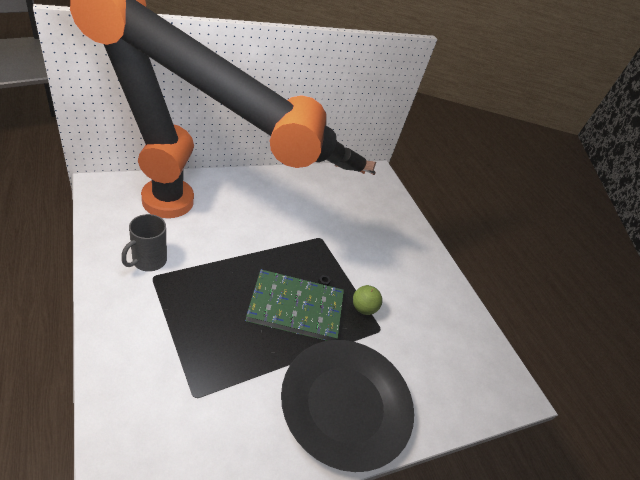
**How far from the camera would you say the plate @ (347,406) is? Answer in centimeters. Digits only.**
92.2

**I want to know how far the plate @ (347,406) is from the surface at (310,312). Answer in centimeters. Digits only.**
21.9

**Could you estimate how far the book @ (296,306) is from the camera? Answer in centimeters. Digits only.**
104.3

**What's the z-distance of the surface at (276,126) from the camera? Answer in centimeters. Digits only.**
85.9

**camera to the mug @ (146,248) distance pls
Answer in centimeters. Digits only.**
99.5

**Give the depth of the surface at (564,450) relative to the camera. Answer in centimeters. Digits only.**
192.3

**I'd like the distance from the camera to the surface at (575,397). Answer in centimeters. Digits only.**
212.0

